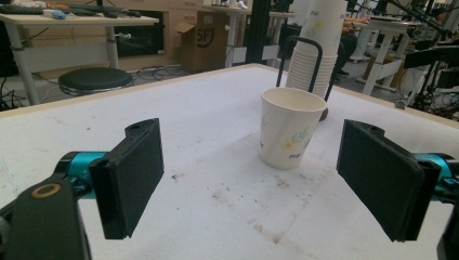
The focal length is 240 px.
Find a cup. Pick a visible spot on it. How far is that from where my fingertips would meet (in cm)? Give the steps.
Where the fingertips would meet: at (249, 145), depth ≈ 11.4 cm
Cup: at (283, 147), depth ≈ 26.5 cm
Ahead = object depth - fingertip depth = 26.5 - 11.4 = 15.1 cm
Right of the fingertips ≈ 5.1 cm
Down from the fingertips ≈ 1.3 cm
Total distance = sqrt(ahead^2 + right^2 + down^2) = sqrt(15.1^2 + 5.1^2 + 1.3^2) = 16.0 cm
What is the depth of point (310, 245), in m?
0.196
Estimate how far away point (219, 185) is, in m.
0.247
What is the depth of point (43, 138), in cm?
28.9
